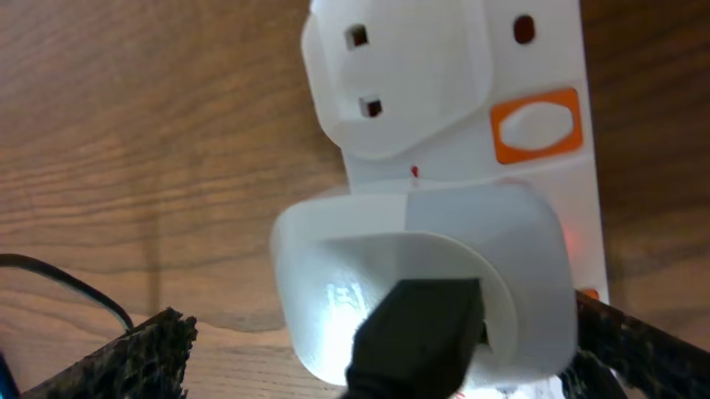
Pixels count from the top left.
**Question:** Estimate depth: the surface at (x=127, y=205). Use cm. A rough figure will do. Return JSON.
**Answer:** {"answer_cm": 19}

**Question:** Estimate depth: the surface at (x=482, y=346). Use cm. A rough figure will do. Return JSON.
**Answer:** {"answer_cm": 7}

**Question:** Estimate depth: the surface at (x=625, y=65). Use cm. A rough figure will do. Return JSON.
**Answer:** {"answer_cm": 10}

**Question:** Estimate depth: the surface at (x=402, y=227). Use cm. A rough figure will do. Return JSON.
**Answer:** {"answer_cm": 7}

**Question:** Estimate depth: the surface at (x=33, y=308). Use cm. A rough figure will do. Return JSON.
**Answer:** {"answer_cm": 25}

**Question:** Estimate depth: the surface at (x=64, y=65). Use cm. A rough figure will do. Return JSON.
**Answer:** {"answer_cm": 18}

